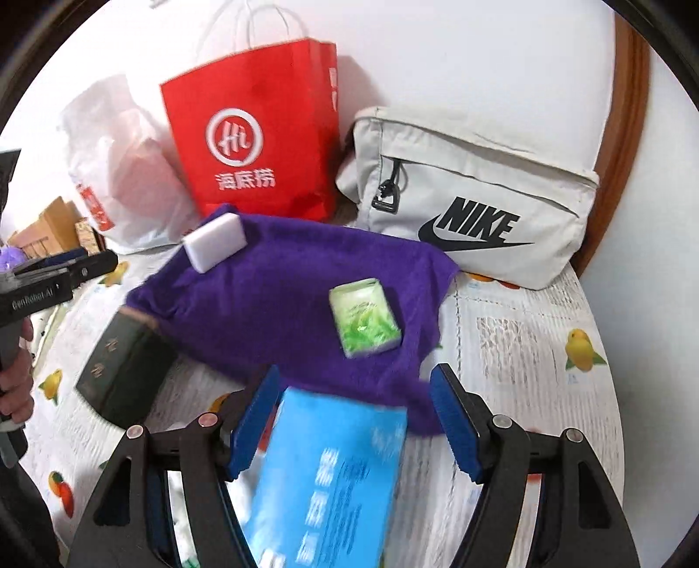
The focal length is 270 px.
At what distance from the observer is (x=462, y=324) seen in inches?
10.96

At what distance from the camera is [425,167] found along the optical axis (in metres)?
0.266

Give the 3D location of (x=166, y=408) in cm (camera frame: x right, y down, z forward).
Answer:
(-19.7, 11.7, 21.3)

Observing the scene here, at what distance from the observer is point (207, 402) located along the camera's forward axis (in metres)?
0.223

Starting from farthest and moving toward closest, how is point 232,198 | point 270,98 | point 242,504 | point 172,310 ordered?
point 232,198
point 172,310
point 270,98
point 242,504

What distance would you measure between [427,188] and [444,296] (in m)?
0.123

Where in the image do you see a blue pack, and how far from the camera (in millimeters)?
[332,480], 135 millimeters

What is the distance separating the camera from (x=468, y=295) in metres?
0.305

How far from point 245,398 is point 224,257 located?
0.996 feet

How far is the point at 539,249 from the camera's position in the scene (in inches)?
10.67

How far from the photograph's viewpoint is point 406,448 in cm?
19.8

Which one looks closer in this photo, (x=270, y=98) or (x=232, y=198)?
(x=270, y=98)

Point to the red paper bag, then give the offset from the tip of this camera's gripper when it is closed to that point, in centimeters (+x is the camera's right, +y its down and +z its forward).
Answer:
[258,130], offset (-12.2, -24.3, 14.4)

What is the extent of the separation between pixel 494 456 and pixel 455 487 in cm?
16.1

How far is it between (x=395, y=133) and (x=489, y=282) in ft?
0.722

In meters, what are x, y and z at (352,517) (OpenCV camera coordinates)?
(-0.002, 0.131, 0.120)

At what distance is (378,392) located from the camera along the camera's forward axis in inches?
8.84

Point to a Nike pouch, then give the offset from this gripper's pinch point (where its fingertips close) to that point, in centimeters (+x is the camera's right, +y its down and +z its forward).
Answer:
[472,196], offset (12.8, -14.7, 13.4)

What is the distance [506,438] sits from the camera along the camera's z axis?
0.064m

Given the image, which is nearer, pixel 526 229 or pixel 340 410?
pixel 340 410
